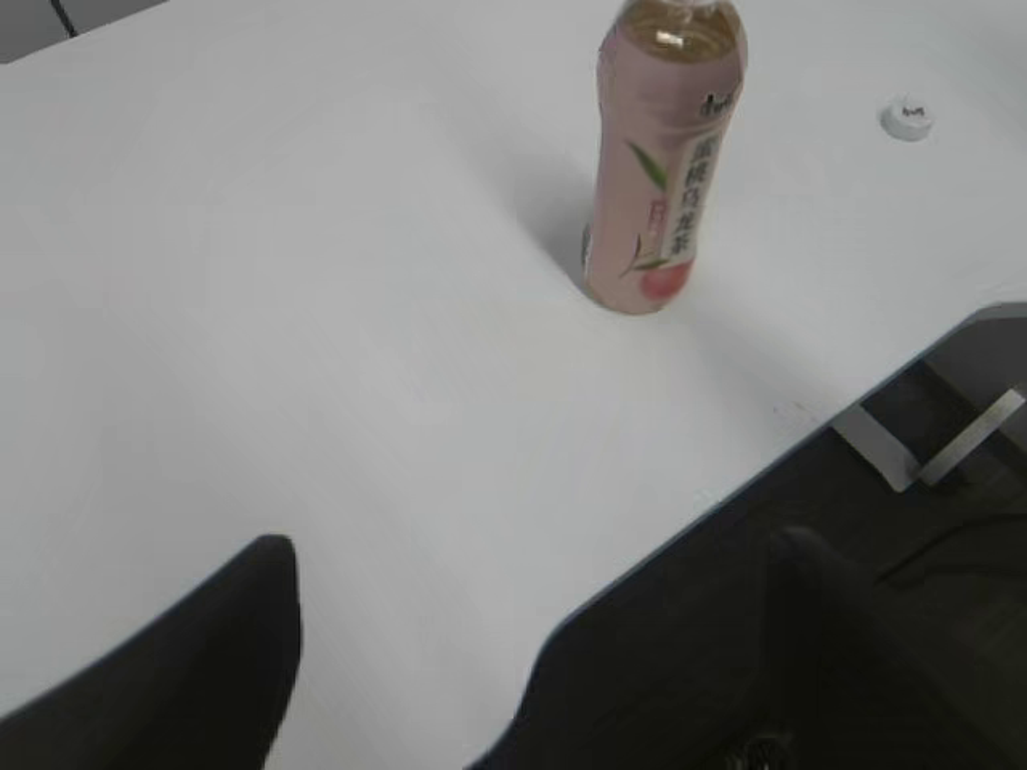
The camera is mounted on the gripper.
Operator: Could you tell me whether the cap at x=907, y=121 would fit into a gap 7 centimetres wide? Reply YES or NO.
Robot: YES
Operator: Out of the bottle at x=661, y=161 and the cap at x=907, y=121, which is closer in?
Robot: The bottle is nearer.
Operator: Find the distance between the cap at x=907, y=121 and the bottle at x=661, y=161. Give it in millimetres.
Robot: I get 238 millimetres.
